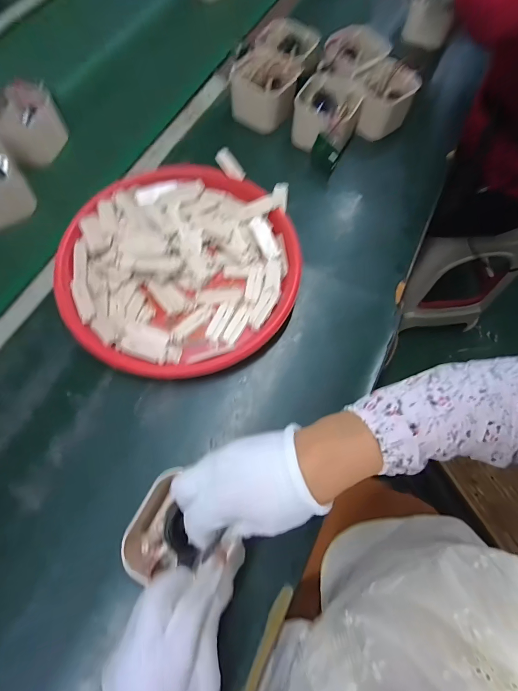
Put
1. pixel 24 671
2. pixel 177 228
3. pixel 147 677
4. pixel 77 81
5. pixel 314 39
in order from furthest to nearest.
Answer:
pixel 77 81 > pixel 314 39 > pixel 177 228 > pixel 24 671 > pixel 147 677

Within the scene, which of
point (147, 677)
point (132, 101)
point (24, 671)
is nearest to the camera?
point (147, 677)

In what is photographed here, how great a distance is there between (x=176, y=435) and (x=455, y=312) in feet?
3.39

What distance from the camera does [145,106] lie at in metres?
0.81

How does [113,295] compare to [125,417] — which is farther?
[113,295]

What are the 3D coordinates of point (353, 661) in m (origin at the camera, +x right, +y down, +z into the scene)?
(0.064, 0.212, 0.223)

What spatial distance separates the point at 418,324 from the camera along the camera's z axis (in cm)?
109.5

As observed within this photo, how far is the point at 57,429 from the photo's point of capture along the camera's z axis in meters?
0.36

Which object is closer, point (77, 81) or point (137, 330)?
point (137, 330)

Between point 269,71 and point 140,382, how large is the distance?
0.52m

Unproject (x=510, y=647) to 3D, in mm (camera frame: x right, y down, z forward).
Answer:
(129, 155, 171)

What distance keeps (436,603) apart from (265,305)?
12.34 inches

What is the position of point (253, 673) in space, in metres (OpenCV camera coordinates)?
(-0.005, 0.290, 0.294)

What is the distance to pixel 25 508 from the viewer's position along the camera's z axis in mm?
331

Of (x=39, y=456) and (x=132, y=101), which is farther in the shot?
(x=132, y=101)

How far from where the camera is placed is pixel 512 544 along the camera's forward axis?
52.9 cm

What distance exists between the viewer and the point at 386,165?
0.53 meters

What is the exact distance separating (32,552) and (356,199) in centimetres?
59.7

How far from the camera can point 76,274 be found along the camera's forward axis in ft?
1.32

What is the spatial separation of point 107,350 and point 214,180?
0.916 feet

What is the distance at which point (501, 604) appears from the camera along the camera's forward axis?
0.647ft

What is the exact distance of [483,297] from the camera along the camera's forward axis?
1028 millimetres

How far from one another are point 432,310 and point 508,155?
53.3 centimetres
